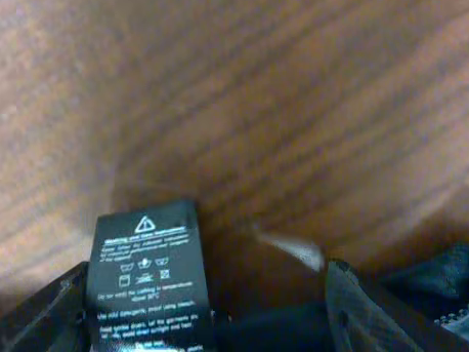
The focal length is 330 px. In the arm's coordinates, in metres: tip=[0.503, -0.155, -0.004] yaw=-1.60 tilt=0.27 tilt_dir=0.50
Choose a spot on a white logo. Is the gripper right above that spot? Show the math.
White logo: at (145, 225)
Spot straight below the gripper: (209, 288)
Offset right in the picture ≈ -0.017 m
Offset up in the picture ≈ 0.020 m
Picture right, in the arm's axes = (cos(yaw), sin(yaw)) = (cos(-1.60), sin(-1.60)) = (-0.029, -1.000)
Picture up, in the arm's axes = (-sin(yaw), cos(yaw)) = (1.000, -0.029)
Move = offset right · picture right + offset up · picture up = -0.017 · (-0.029, -1.000) + 0.020 · (1.000, -0.029) = (0.020, 0.016) m
Goal = tip + move = (0.503, -0.155) + (0.020, 0.016) = (0.523, -0.139) m
Length of the move = √(0.020² + 0.016²) = 0.026 m
Lined up (within 0.02 m)? 0.026 ≥ 0.02, so no
